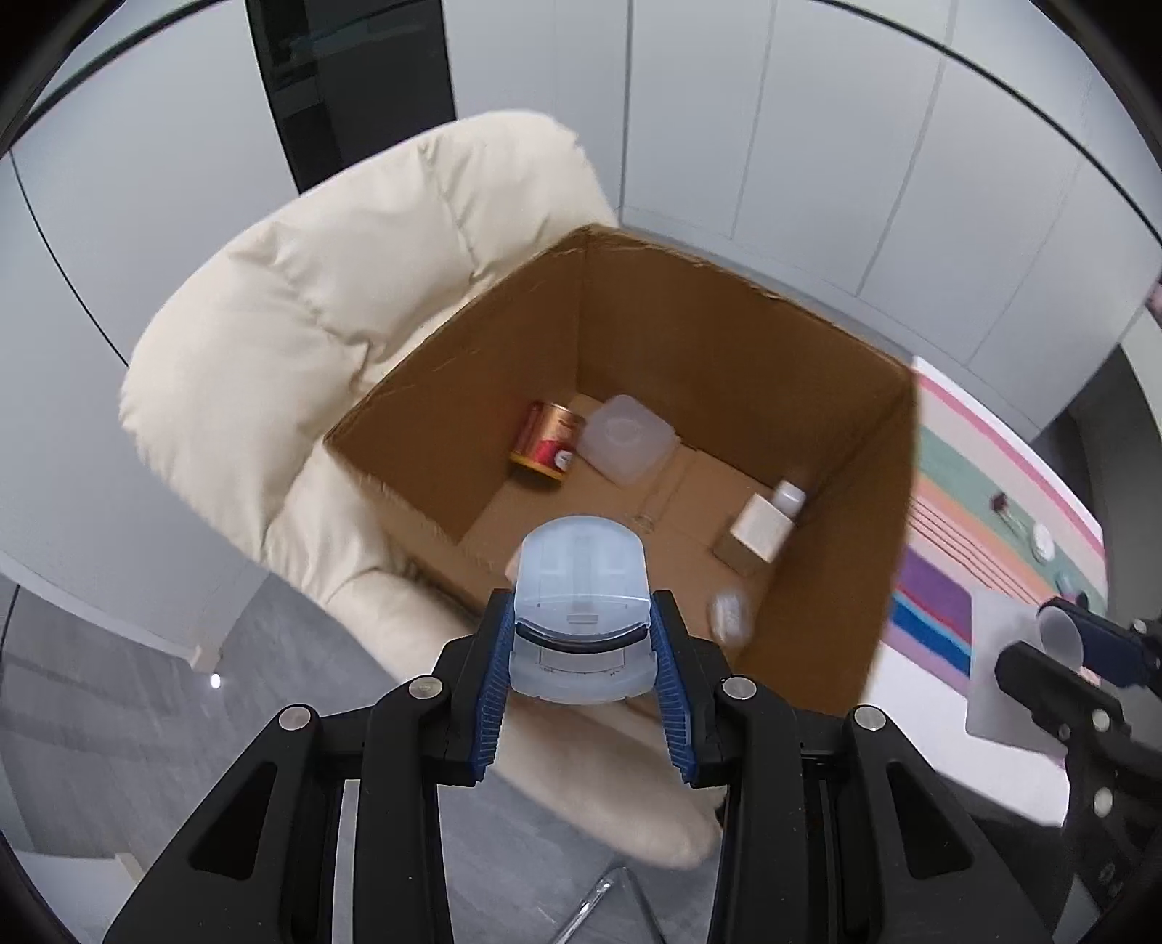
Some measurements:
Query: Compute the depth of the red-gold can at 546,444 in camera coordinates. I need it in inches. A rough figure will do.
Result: Estimated at 16 inches.
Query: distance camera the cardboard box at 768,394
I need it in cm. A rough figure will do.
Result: I'd say 37 centimetres.
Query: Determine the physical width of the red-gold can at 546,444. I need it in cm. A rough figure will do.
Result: Around 5 centimetres, I'd say.
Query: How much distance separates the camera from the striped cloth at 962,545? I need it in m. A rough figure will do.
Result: I'd say 0.39 metres.
